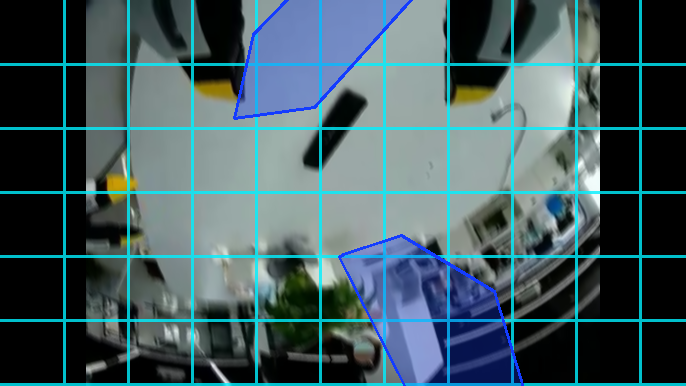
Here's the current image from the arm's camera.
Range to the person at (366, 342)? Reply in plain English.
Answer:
The depth of the person at (366, 342) is 1174 mm.
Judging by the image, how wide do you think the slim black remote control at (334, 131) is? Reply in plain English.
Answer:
The real width of the slim black remote control at (334, 131) is roughly 41 mm.
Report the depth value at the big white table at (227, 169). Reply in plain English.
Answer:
The camera sees the big white table at (227, 169) at a depth of 315 mm.
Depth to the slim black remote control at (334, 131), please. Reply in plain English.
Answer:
From where the picture was taken, the slim black remote control at (334, 131) is about 302 mm away.
